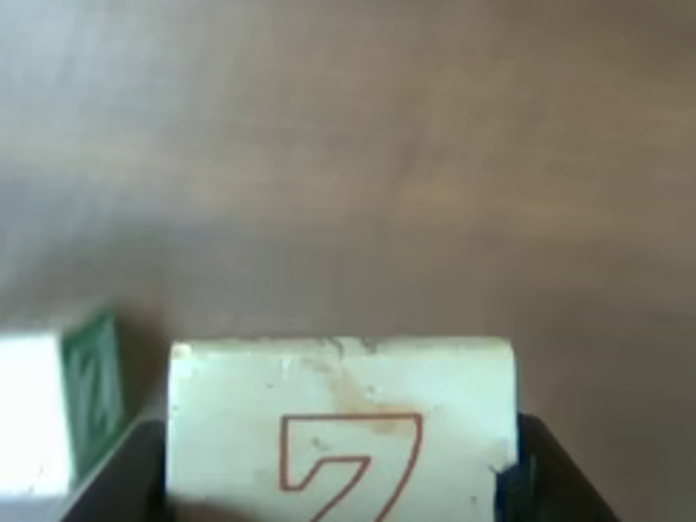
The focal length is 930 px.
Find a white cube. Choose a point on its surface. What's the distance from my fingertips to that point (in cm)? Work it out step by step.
Where the fingertips would meet: pixel (335, 473), depth ≈ 9.5 cm
White cube: pixel (15, 389), depth ≈ 17.4 cm
Ahead = object depth - fingertip depth = 17.4 - 9.5 = 7.9 cm
Right of the fingertips ≈ -6.1 cm
Down from the fingertips ≈ 1.2 cm
Straight-line distance = √(ahead² + right² + down²) = √(7.9² + (-6.1)² + 1.2²) = 10.1 cm
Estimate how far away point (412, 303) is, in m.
0.194
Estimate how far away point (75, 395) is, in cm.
17.8
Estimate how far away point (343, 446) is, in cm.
8.0
